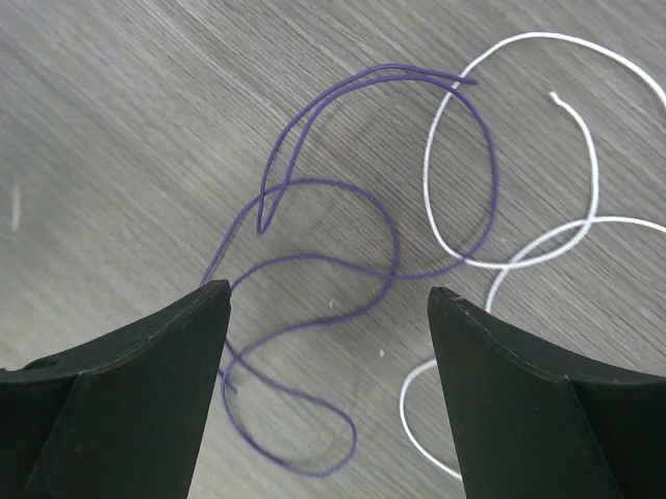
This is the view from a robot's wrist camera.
A string stretched from point (73, 202) to point (288, 153) would measure 11.3 centimeters.
Point (168, 373) lies at a distance from point (193, 311) of about 2.1 centimeters.
The depth of point (432, 400) is 19.8 centimeters.
The vector from point (251, 448) to point (304, 79) has a length of 18.5 centimeters.
